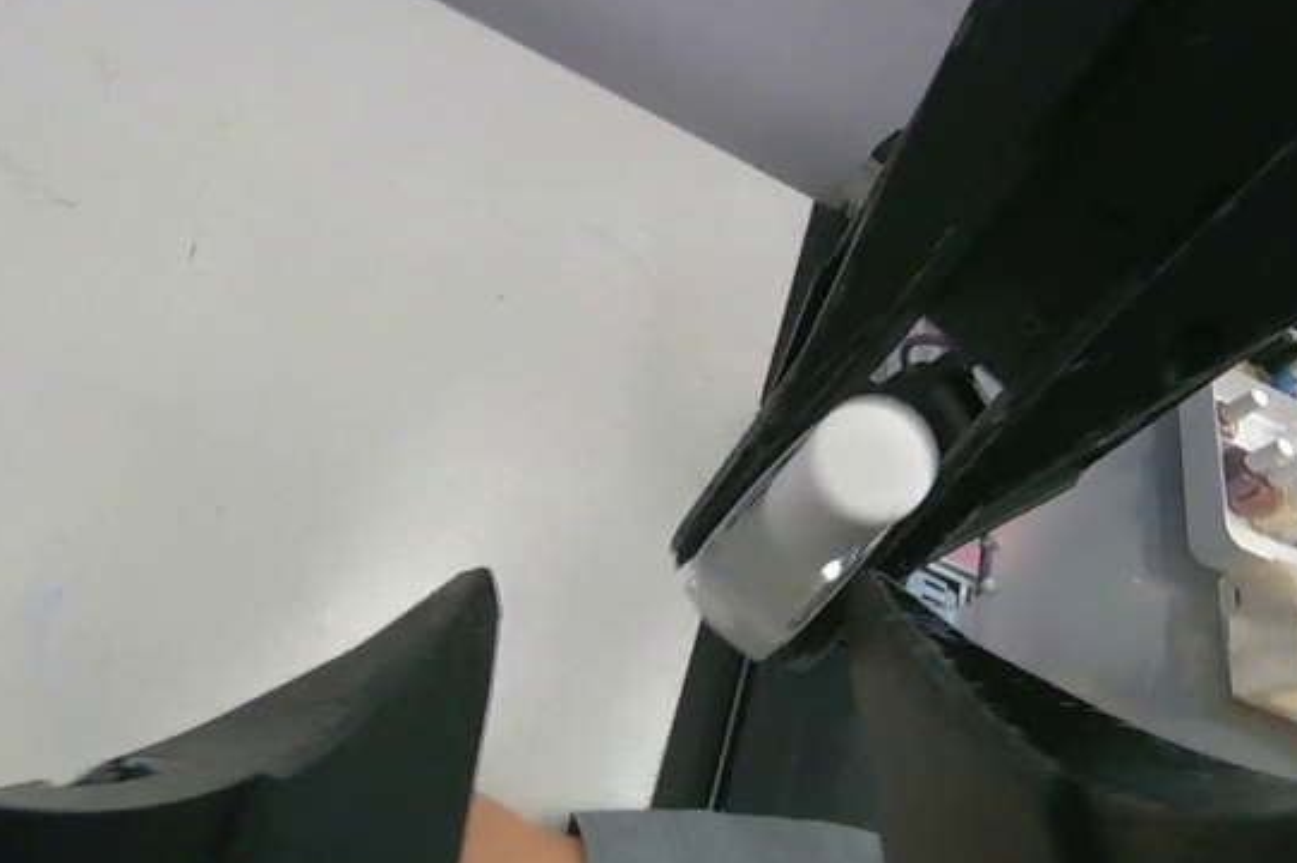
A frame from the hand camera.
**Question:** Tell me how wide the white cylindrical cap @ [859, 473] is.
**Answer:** 1.6 centimetres.

